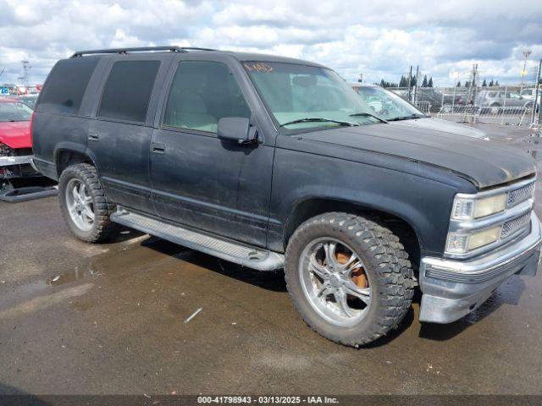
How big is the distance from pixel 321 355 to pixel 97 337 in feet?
5.28

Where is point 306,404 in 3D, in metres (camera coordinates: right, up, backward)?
(0.21, -1.16, -2.70)

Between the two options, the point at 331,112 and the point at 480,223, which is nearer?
the point at 480,223

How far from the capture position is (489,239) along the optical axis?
2.97 m

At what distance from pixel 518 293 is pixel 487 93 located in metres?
27.5

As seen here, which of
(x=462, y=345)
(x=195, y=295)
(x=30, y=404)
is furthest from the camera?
(x=195, y=295)

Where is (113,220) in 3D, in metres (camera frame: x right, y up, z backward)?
(-1.63, -0.18, -4.85)

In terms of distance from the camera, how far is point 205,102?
13.1 ft

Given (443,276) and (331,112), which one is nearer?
(443,276)

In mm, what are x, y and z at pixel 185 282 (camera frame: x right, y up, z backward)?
(-786, -739, -4320)

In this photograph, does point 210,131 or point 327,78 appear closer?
point 210,131

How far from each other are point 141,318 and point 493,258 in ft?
8.49

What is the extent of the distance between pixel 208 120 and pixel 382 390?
2446 mm

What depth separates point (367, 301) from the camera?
316 centimetres

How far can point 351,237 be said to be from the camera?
3.05m

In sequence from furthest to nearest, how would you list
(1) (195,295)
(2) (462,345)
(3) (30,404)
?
1. (1) (195,295)
2. (2) (462,345)
3. (3) (30,404)

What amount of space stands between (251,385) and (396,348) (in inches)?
42.7

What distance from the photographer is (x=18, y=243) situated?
17.8ft

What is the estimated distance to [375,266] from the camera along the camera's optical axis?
118 inches

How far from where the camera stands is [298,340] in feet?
11.0

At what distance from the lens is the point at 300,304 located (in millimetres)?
3471

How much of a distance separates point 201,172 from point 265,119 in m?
0.71

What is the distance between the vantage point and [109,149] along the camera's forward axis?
463 cm
